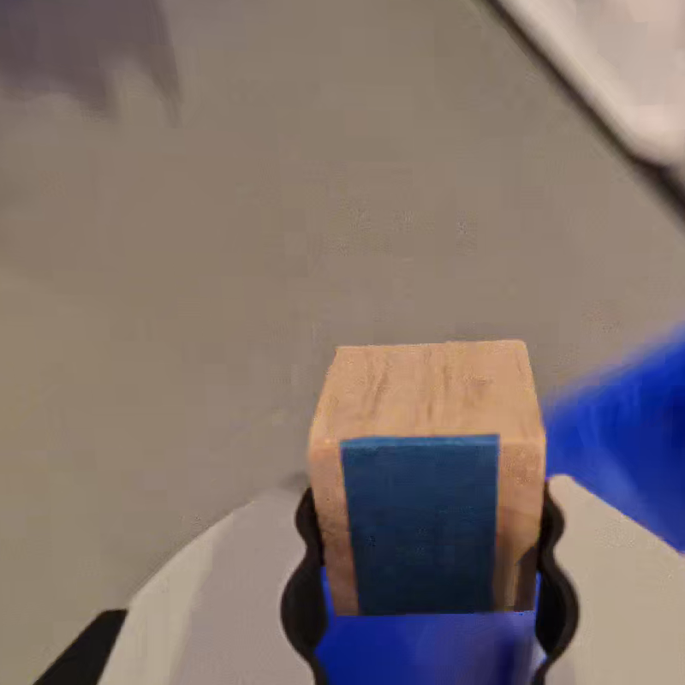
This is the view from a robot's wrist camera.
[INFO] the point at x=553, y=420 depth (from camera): 247 mm
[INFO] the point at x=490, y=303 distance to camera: 391 mm
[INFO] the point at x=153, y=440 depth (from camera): 351 mm
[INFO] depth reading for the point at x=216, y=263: 400 mm
